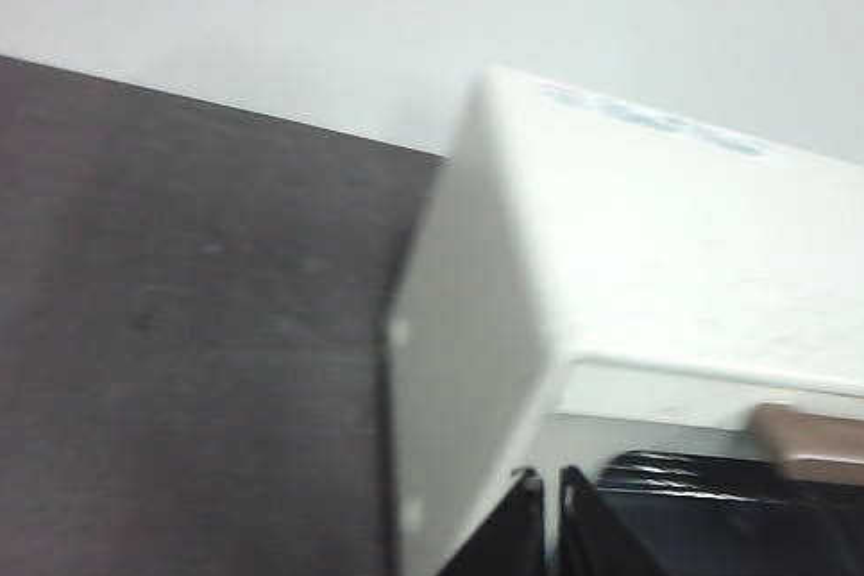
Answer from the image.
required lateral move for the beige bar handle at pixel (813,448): Right.
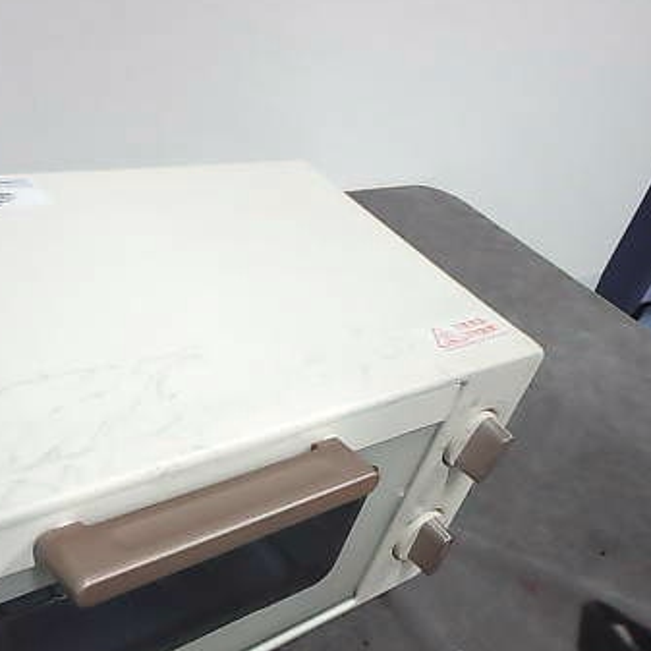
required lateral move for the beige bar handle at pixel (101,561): Left.
